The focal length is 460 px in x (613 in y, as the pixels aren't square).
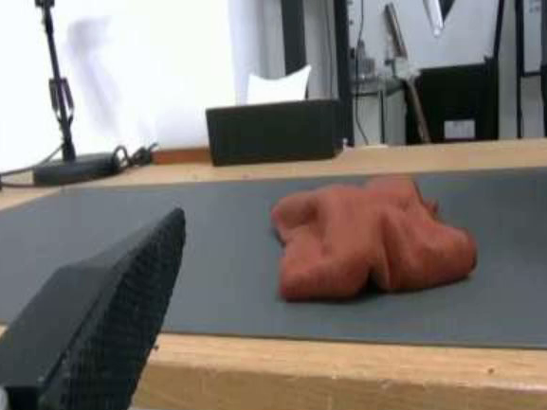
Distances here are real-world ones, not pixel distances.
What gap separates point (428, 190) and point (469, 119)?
2.263 meters

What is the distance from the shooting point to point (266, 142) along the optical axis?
0.813m

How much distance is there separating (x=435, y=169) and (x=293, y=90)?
0.354 metres

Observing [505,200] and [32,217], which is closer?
[505,200]

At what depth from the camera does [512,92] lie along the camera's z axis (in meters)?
2.339

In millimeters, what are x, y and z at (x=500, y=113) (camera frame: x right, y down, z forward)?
(1256, -384, 2412)

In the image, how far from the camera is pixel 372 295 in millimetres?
284

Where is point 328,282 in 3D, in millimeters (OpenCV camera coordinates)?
(34, 36, 281)

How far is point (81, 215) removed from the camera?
1.943ft

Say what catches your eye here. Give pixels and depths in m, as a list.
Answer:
- towel (371, 237): 0.280 m

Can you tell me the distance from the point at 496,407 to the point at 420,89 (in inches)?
102.37

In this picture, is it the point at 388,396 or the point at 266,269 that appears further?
the point at 266,269

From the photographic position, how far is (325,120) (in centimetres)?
77.6

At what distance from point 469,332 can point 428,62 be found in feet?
8.650

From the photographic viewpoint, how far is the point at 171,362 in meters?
0.253

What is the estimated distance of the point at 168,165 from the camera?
0.965 metres

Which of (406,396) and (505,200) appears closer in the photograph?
(406,396)

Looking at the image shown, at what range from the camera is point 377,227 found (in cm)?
28.4
